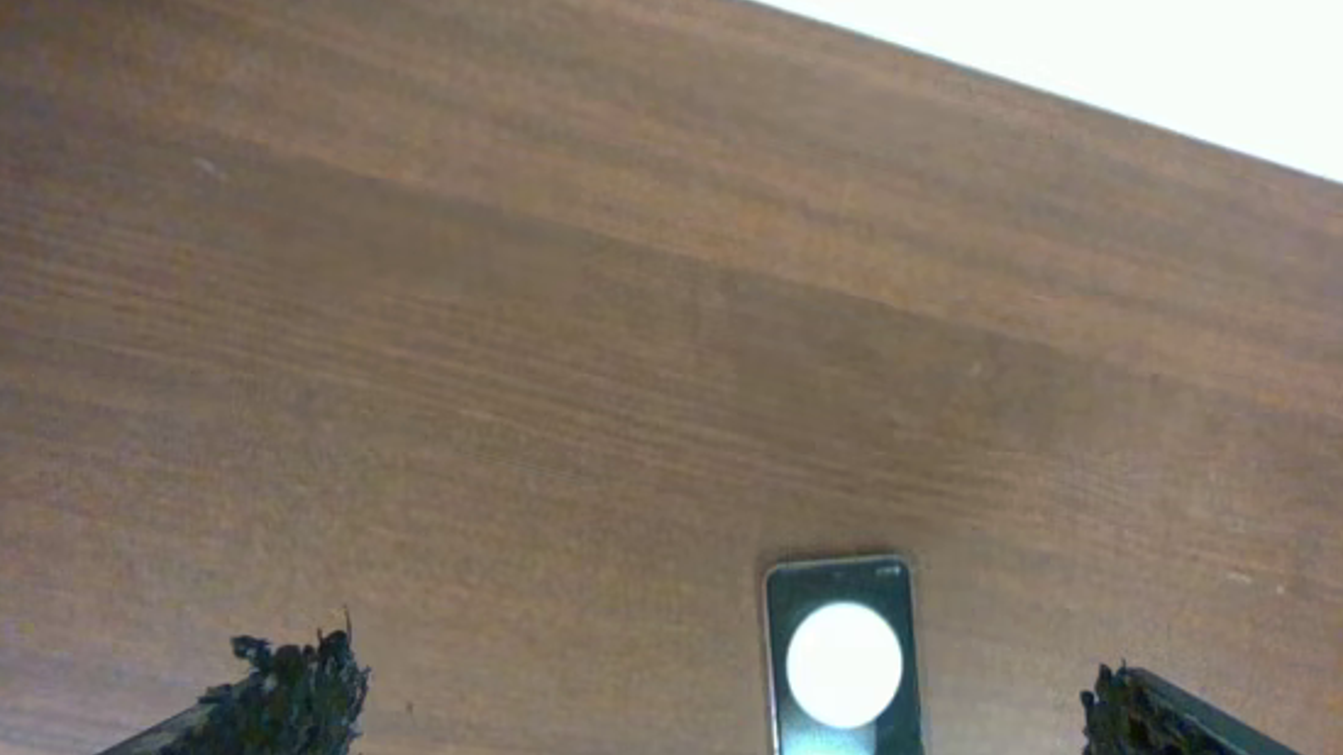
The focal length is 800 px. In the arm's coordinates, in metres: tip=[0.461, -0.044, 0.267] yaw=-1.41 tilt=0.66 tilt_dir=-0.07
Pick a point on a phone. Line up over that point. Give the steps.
Phone: at (838, 602)
Spot straight below the gripper: (627, 603)
Gap right in the image: about 0.098 m
Gap up in the image: about 0.000 m
Image right, in the arm's axes = (cos(yaw), sin(yaw)) = (cos(-1.41), sin(-1.41)) = (0.160, -0.987)
Image up, in the arm's axes = (-sin(yaw), cos(yaw)) = (0.987, 0.160)
Move = gap right * image right + gap up * image up = 0.098 * (0.160, -0.987) + 0.000 * (0.987, 0.160) = (0.016, -0.097) m
New position = tip + move = (0.461, -0.044) + (0.016, -0.097) = (0.477, -0.141) m
Length of the move = sqrt(0.016^2 + (-0.097)^2) = 0.098 m
Already lined up (within 0.02 m)? 0.098 >= 0.02, so no
